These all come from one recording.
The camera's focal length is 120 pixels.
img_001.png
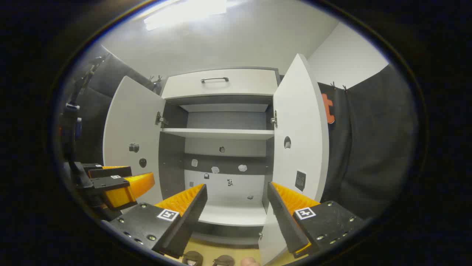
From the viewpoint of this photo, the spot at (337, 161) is 65 centimeters away.
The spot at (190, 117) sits 73 centimeters from the camera.
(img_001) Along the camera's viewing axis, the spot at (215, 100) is 47 centimeters out.
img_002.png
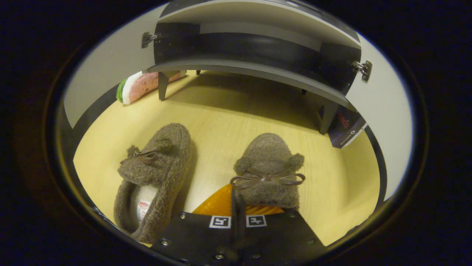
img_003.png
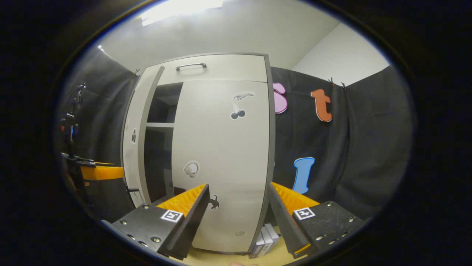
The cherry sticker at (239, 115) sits 28 centimeters from the camera.
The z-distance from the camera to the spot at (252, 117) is 28 centimeters.
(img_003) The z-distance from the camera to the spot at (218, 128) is 27 centimeters.
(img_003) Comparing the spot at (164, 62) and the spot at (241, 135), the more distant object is the spot at (164, 62).
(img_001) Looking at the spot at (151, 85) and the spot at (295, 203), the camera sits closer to the spot at (295, 203).
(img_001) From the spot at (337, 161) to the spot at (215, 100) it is 96 centimeters.
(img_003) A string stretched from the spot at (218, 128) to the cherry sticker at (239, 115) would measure 6 centimeters.
